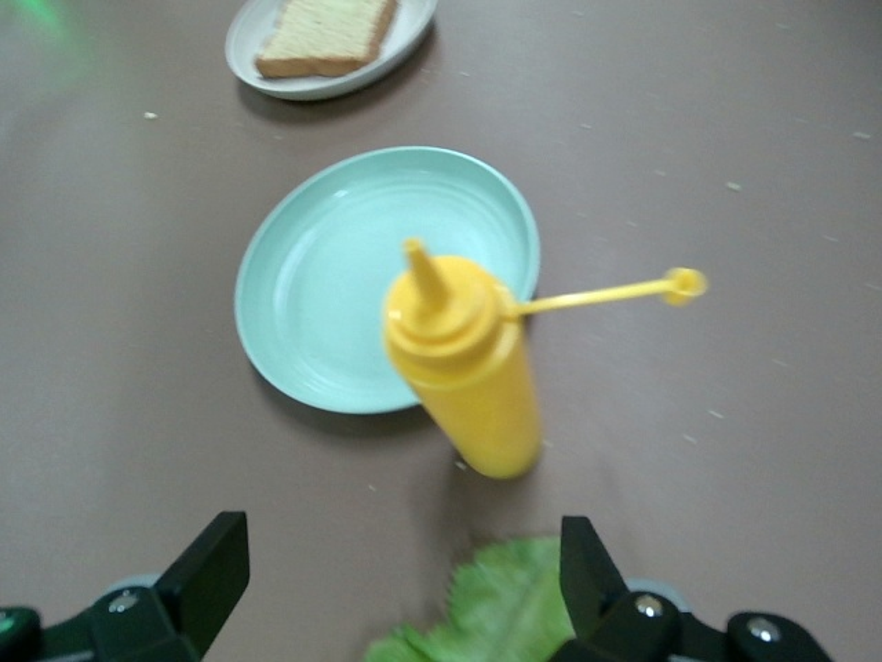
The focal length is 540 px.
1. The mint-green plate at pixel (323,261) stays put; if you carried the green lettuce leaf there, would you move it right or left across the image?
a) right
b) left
b
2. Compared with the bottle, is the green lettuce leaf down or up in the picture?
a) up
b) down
b
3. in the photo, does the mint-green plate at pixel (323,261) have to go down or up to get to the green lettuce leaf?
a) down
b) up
a
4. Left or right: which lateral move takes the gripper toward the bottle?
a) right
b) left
a
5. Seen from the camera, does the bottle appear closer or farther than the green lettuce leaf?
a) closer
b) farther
a
